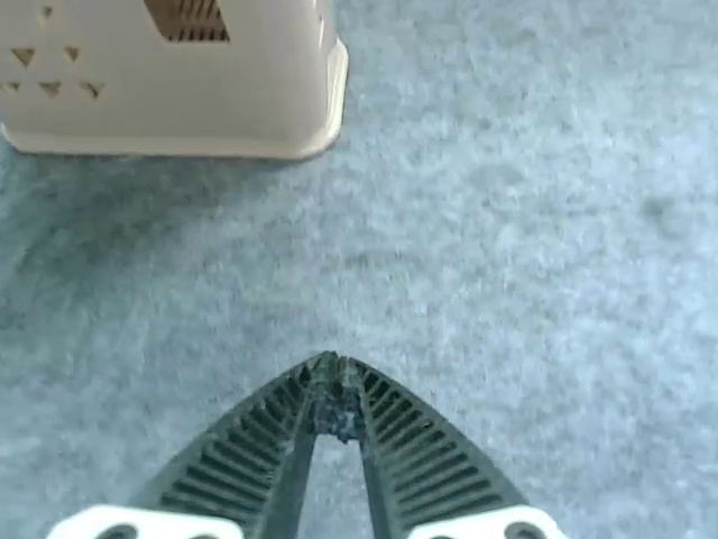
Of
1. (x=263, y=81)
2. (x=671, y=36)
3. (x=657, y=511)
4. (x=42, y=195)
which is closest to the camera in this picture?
(x=657, y=511)

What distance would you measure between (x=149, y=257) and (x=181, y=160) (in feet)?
0.15

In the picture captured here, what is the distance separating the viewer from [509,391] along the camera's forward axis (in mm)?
162

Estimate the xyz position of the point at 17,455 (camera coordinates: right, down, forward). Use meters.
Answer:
(-0.113, 0.059, 0.161)

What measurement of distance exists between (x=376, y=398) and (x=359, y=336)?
0.201 ft

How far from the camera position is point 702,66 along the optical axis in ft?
0.71

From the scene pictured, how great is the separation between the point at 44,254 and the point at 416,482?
17.4cm

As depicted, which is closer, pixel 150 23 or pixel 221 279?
pixel 150 23

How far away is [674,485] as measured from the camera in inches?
5.84

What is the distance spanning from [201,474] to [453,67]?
0.647 ft

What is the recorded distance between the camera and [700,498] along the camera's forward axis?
0.481ft

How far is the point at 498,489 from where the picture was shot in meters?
0.08

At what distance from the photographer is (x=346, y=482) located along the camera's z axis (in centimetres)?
15.3

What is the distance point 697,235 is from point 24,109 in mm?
254

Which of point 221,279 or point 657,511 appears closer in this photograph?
point 657,511

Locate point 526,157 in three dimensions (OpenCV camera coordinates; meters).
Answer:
(0.061, -0.045, 0.201)

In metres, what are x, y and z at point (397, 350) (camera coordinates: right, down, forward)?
(0.009, 0.027, 0.170)

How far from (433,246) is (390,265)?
1.7cm

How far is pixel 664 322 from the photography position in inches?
6.67

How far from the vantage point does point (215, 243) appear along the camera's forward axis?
19.1cm

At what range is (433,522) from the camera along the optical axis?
0.255ft

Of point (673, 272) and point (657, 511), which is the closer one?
point (657, 511)

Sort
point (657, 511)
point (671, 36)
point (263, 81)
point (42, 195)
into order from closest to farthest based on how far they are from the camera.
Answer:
1. point (657, 511)
2. point (263, 81)
3. point (42, 195)
4. point (671, 36)
